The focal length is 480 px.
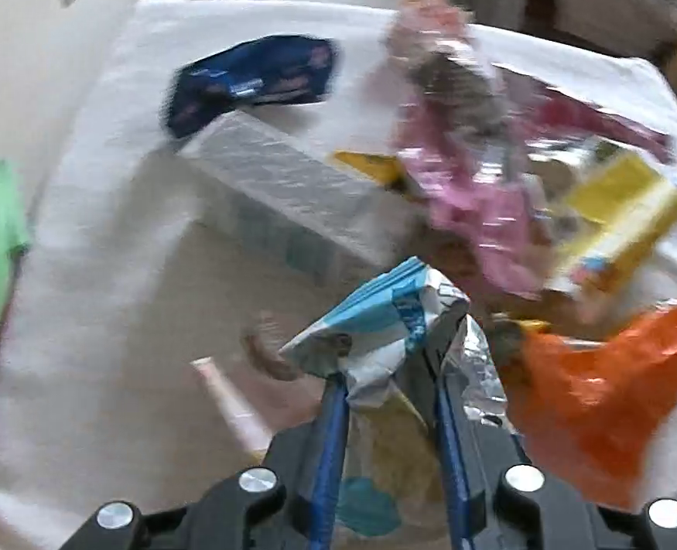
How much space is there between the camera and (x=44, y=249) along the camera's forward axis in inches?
9.09

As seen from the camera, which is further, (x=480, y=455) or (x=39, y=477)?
(x=39, y=477)

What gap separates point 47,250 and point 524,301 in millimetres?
249

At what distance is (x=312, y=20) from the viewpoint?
352mm

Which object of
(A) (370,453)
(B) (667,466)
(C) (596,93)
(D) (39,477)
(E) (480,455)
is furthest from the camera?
(C) (596,93)

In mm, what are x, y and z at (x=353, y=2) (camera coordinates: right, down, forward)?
(23, -750, 1162)

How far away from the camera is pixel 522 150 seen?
20.9cm

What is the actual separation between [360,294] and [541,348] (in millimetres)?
98

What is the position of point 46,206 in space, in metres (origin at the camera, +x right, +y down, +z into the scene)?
(-0.175, -0.039, 0.244)

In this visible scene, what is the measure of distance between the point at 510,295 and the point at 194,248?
0.517 feet

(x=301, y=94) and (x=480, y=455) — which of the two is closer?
(x=480, y=455)

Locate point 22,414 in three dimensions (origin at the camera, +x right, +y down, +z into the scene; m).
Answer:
(-0.156, 0.067, 0.188)

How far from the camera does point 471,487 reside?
73 millimetres

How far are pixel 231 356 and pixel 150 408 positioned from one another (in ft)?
0.152

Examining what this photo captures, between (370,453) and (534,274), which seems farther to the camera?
(534,274)

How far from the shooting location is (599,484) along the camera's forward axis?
7.09 inches

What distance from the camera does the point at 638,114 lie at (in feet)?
1.157

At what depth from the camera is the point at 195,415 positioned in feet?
0.662

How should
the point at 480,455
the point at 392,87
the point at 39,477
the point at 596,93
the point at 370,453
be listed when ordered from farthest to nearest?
1. the point at 596,93
2. the point at 392,87
3. the point at 39,477
4. the point at 370,453
5. the point at 480,455

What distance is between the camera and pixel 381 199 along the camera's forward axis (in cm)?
20.2

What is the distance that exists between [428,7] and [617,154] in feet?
0.599

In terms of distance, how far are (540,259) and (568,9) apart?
0.617m

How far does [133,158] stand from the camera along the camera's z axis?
0.267 m
